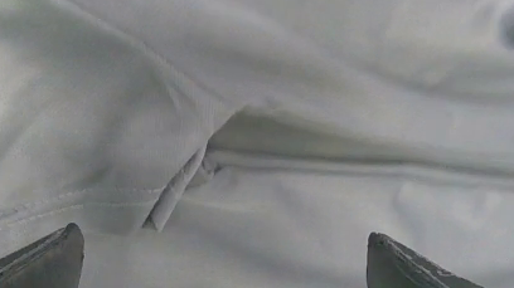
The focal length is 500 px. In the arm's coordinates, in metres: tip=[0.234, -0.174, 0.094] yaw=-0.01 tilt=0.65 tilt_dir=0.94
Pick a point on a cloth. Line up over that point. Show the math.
Cloth: at (237, 76)
Where the gripper would land: (155, 160)
Offset right in the picture ≈ 0.039 m
Offset up in the picture ≈ 0.035 m
Picture right, in the arm's axes = (cos(yaw), sin(yaw)) = (cos(-0.01), sin(-0.01)) = (1.000, -0.010)
Picture up, in the arm's axes = (-sin(yaw), cos(yaw)) = (0.010, 1.000)
Move = offset right × picture right + offset up × picture up = 0.039 × (1.000, -0.010) + 0.035 × (0.010, 1.000) = (0.039, 0.035) m
Goal = tip + move = (0.234, -0.174) + (0.039, 0.035) = (0.273, -0.139) m
Length of the move = √(0.039² + 0.035²) = 0.052 m
Lined up before moving (within 0.02 m)? 0.052 ≥ 0.02, so no
